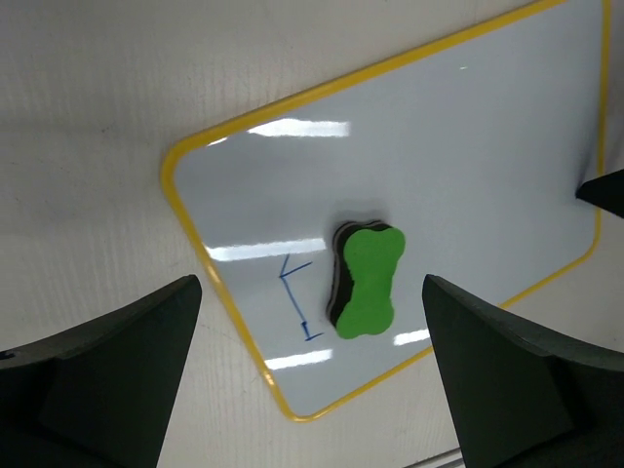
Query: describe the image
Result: A green and black eraser sits on a small yellow-framed whiteboard with a few blue marker lines on it, with dark gripper fingers at the edges of the view.
Query: Tell me how far it is between the surface at (554, 191) and the eraser at (367, 282). Tell me briefly.
Result: About 162 mm, straight-line.
Query: The surface at (146, 98) or the eraser at (367, 282): which one is farther away from the camera? Answer in a sentence.
Result: The eraser at (367, 282), it's more distant.
Query: Compare the depth of the surface at (457, 214) and the surface at (426, 299); which is closer to the camera? Answer in a sentence.
Result: The surface at (426, 299) is closer to the camera.
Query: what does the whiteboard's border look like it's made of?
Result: It looks like yellow plastic.
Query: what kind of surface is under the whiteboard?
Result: It's a pale, greyish-beige surface with a faint streaky grain.
